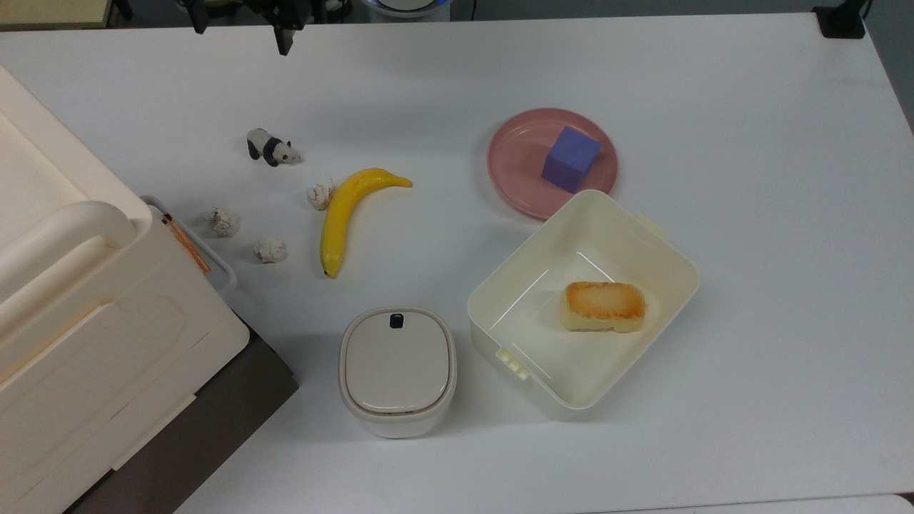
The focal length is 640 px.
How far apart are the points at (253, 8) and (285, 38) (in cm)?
4.6
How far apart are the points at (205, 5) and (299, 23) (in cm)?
12.1
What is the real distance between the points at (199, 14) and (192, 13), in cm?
1.0
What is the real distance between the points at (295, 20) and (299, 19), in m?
0.005
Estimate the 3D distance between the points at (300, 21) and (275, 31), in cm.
3.4
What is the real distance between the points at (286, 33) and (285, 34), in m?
0.003
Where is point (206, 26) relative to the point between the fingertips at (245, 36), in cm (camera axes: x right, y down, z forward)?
-4.1, -1.1, 0.1
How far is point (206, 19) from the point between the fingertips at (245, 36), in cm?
4.3
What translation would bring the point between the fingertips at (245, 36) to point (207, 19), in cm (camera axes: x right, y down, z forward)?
-3.9, -1.8, -0.1
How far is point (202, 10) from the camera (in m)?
0.651
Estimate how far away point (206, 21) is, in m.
0.665
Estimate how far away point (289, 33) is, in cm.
63.7
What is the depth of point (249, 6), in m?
0.598
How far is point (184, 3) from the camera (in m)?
0.628
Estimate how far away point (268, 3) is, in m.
0.606
